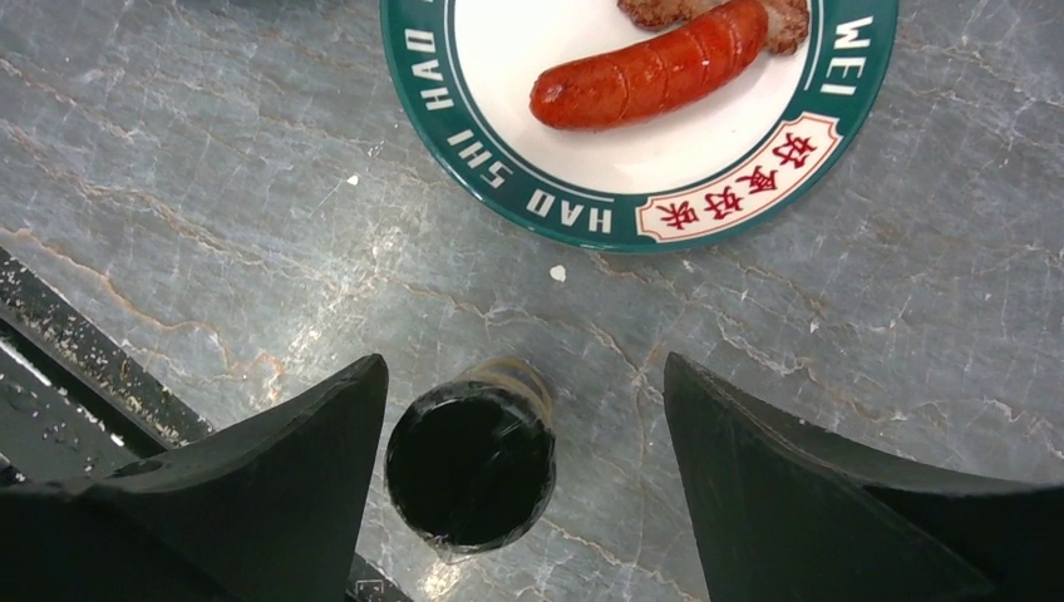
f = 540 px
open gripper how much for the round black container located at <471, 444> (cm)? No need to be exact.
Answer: The true width of the round black container located at <471, 444> is 4cm.
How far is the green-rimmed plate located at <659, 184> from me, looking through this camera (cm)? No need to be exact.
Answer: Seen from the camera, the green-rimmed plate located at <659, 184> lies at a depth of 22cm.
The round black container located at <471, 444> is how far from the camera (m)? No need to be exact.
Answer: The distance from the camera to the round black container located at <471, 444> is 0.13m.
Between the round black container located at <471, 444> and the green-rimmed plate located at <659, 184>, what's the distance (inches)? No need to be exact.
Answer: Measured point to point, the round black container located at <471, 444> and the green-rimmed plate located at <659, 184> are 6in apart.
